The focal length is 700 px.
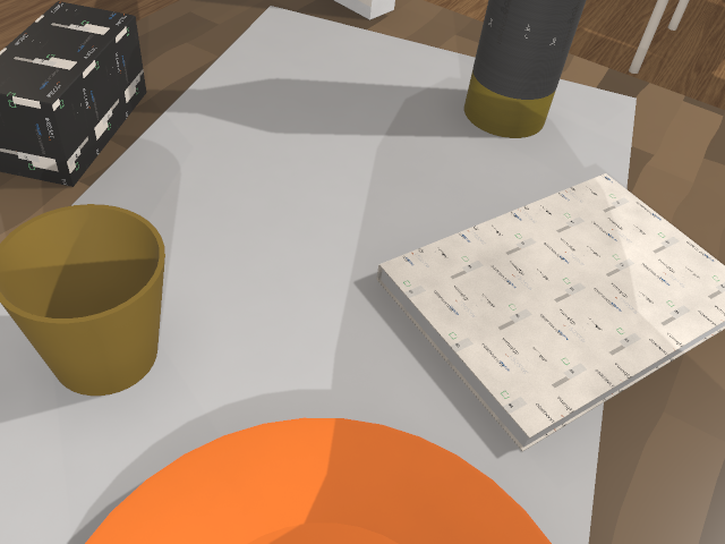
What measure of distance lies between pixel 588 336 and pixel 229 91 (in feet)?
1.258

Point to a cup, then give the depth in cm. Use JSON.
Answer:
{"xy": [83, 282], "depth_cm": 42.3}

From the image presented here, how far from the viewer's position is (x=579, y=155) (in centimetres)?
61.9

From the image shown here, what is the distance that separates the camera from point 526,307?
0.465 metres

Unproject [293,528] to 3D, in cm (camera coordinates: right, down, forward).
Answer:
(-3.5, 13.2, 35.9)

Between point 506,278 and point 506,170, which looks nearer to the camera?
point 506,278

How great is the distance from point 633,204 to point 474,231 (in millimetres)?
140

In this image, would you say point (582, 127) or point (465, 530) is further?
point (582, 127)

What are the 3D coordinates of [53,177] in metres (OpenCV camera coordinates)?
(-0.232, -0.071, 0.526)

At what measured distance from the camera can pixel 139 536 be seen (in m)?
0.339

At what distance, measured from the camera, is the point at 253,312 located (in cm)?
46.1

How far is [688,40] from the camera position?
230.3 cm

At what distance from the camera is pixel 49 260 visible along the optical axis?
15.79 inches

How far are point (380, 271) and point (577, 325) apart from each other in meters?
0.136

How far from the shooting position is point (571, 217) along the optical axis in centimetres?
53.4

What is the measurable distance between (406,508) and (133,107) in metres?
0.418

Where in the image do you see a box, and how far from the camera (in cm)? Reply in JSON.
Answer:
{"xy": [67, 91], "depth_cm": 49.3}

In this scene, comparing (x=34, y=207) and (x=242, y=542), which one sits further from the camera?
(x=34, y=207)

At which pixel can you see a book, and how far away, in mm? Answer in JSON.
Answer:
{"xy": [560, 303], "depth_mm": 471}

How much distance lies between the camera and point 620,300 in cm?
47.8
